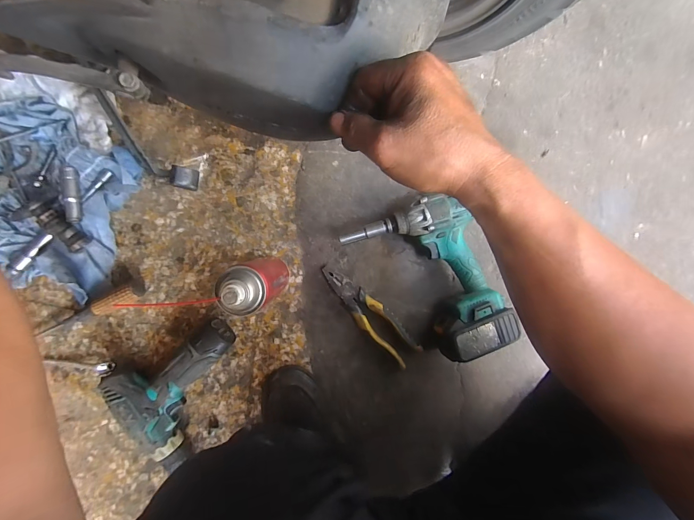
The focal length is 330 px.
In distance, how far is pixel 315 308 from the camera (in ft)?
1.703

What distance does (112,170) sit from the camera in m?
0.488

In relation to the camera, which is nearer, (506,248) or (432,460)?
(506,248)

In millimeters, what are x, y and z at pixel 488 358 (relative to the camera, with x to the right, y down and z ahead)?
(236, 164, 545)

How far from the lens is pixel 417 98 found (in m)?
0.201

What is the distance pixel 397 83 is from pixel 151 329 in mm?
503

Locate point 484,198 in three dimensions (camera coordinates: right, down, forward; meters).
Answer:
(0.088, -0.039, 0.208)

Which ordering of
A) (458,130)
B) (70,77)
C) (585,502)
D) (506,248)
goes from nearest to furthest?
(458,130) < (506,248) < (70,77) < (585,502)

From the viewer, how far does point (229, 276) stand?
0.375m

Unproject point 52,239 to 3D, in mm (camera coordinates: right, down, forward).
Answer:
(-423, -30, 497)

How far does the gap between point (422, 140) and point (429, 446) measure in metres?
0.515

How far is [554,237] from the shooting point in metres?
0.200

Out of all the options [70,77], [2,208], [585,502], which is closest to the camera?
[70,77]

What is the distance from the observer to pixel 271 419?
48.7cm

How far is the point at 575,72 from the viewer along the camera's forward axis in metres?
0.527

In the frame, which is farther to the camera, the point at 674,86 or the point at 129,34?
the point at 674,86

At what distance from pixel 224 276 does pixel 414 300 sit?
0.284m

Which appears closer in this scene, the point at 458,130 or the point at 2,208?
the point at 458,130

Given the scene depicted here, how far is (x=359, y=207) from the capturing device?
0.516 m

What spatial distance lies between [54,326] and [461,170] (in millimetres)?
617

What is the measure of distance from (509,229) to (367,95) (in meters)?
0.132

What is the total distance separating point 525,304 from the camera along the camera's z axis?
23.3 centimetres

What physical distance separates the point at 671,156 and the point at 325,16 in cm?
69.6
